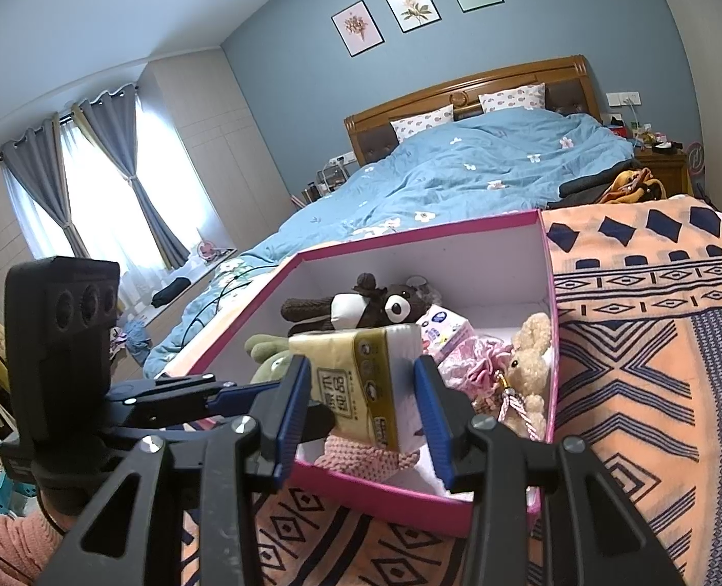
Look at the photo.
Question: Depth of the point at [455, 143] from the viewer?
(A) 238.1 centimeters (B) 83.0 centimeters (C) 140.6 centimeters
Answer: (C) 140.6 centimeters

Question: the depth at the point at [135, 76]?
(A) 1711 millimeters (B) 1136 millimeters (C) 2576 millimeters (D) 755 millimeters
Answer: (A) 1711 millimeters

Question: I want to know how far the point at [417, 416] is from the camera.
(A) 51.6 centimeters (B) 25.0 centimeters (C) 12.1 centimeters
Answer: (C) 12.1 centimeters

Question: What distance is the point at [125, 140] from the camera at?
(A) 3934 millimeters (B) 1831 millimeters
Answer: (B) 1831 millimeters

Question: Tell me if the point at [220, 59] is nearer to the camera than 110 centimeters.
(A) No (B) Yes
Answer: (A) No

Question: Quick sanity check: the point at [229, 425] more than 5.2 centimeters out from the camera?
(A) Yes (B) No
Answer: (A) Yes

